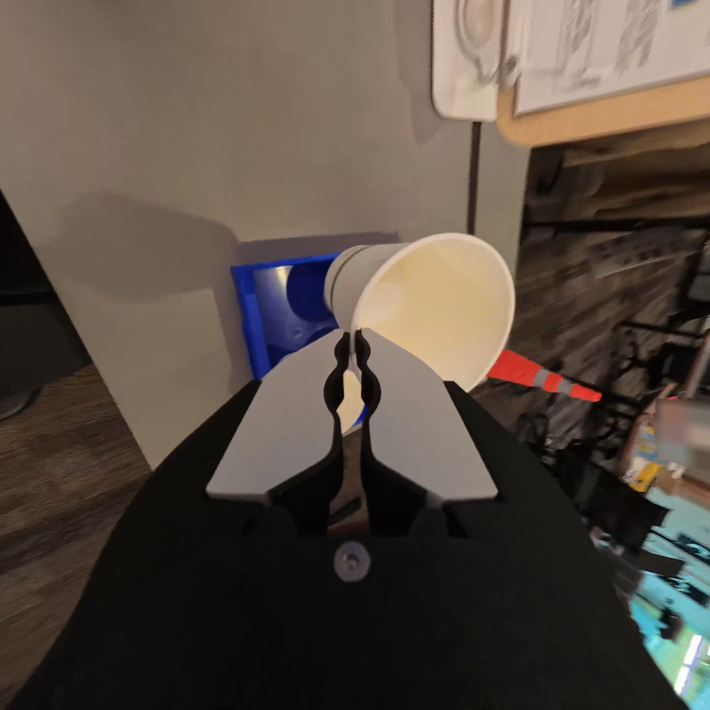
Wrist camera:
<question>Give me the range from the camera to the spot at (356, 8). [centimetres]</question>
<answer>33.5 centimetres</answer>
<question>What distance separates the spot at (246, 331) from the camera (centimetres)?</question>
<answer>34.0 centimetres</answer>
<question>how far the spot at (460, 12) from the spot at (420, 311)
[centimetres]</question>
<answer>49.3 centimetres</answer>
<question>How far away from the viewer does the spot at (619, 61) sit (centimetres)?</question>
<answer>29.7 centimetres</answer>
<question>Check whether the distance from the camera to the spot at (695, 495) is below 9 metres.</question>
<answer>yep</answer>
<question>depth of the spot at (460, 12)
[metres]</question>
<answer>0.400 metres</answer>
